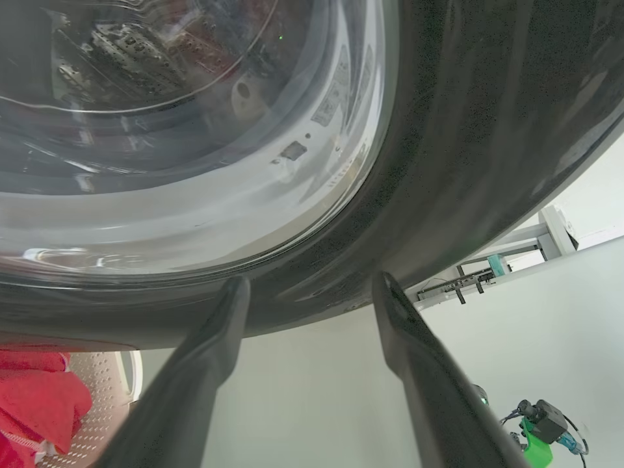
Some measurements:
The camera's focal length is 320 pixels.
1. Is point 80,392 further back in the scene than point 230,439? Write 1 for yes and 0 for no.
0
2. Which of point 62,385 and point 113,382 is at the front, depth-wise?
Point 62,385.
3. How far does the camera sit from point 12,409? Report lengths in cm. Round it.
28 centimeters.
4. Depth estimate for point 80,452, please. Report lengths in cm. Round it.
37 centimeters.
5. Where along the depth axis is point 84,368, counting from the camera? Report lengths in cm. Round it.
41 centimeters.
